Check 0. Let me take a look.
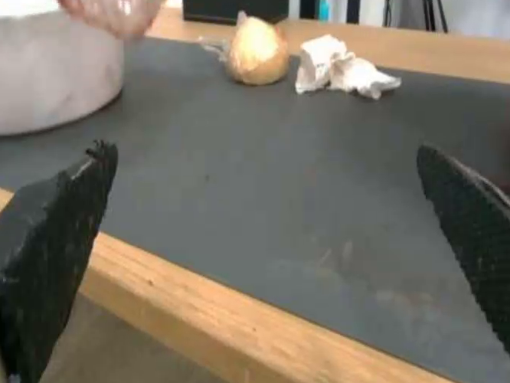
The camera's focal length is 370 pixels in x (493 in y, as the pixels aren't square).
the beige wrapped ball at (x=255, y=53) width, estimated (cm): 8
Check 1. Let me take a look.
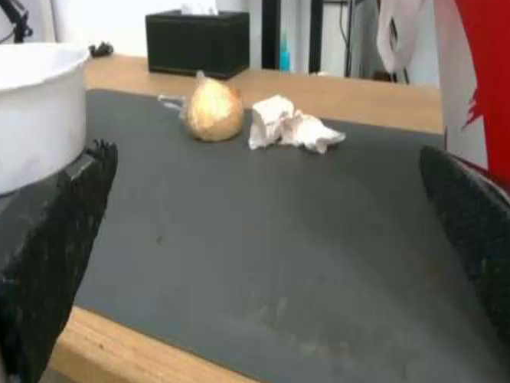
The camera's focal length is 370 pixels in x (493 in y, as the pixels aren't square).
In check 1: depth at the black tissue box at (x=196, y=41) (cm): 78
